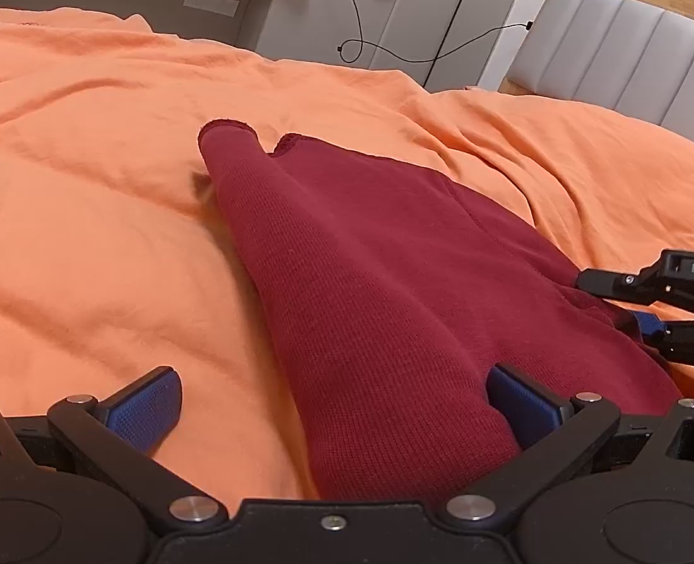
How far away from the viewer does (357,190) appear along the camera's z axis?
0.853 ft

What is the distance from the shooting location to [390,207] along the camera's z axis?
0.828ft

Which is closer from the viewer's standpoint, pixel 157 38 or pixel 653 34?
pixel 157 38

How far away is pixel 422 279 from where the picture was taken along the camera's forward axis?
0.660ft

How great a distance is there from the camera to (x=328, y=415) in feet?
0.44

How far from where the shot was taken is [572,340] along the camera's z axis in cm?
20.4

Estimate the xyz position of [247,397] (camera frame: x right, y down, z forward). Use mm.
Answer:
(-36, 42, 164)

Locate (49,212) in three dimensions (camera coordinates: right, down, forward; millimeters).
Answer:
(-145, -32, 195)

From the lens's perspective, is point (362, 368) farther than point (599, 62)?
No

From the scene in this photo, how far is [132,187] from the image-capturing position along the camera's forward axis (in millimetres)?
252

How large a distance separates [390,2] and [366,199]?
1743 millimetres

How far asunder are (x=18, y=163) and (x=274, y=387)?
20.4 centimetres

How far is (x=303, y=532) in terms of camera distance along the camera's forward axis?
58mm

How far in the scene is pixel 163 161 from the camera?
0.28 metres

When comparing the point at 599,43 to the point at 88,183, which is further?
the point at 599,43

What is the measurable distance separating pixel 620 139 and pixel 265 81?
1.622 ft

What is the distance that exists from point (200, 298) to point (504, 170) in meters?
0.38
